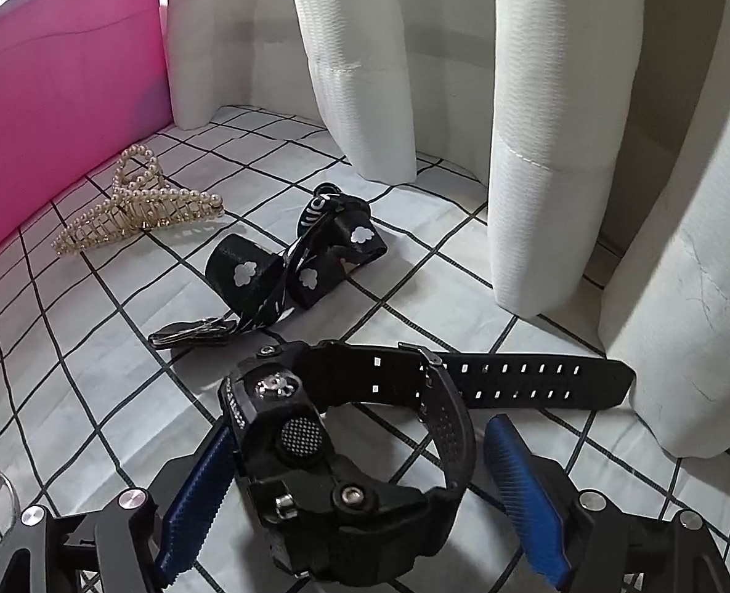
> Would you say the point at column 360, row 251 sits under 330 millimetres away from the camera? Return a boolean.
true
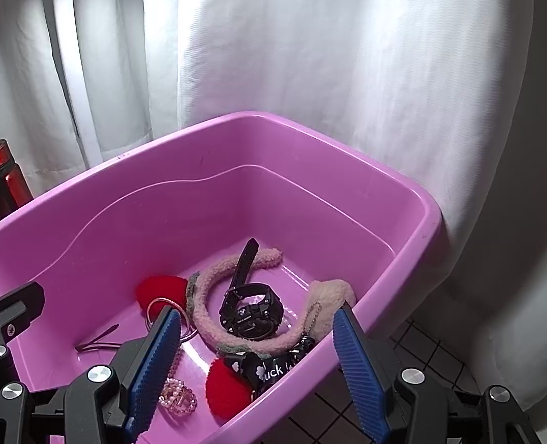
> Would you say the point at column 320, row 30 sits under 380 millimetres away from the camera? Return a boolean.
true
